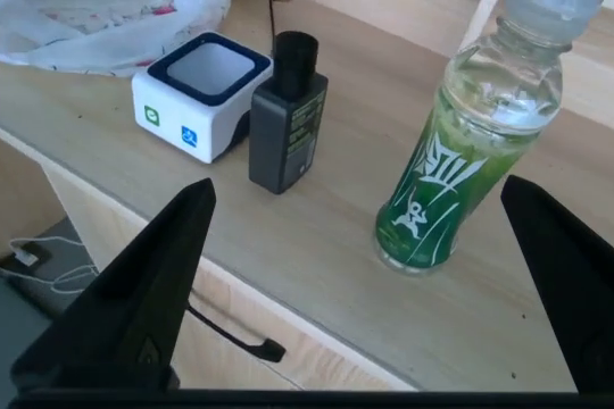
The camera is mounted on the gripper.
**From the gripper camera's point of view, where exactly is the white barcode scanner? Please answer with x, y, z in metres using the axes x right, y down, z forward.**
(-0.131, -0.111, 0.349)

